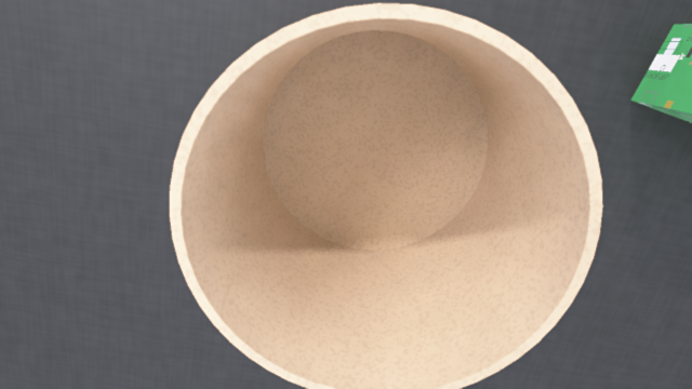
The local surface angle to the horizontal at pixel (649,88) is 90 deg.
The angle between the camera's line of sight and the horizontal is 70 deg.
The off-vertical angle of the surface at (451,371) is 0 deg.
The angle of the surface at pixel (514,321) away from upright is 0 deg.
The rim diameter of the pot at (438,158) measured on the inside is 161 mm.
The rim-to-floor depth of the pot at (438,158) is 144 mm.
